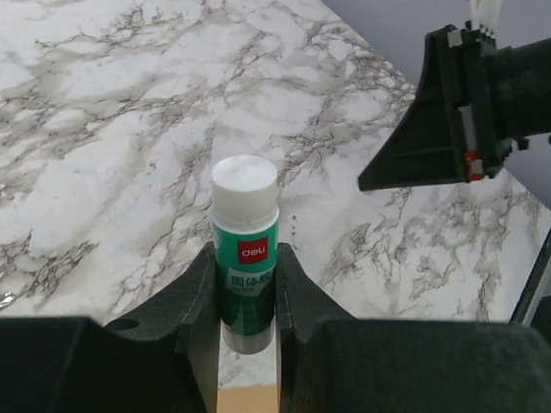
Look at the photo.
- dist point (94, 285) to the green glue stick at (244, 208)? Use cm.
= 29.1
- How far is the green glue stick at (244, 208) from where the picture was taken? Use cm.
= 9.9
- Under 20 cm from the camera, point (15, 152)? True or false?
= False.
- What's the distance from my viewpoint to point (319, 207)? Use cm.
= 46.4
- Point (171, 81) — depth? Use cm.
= 47.7
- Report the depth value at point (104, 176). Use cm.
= 38.8
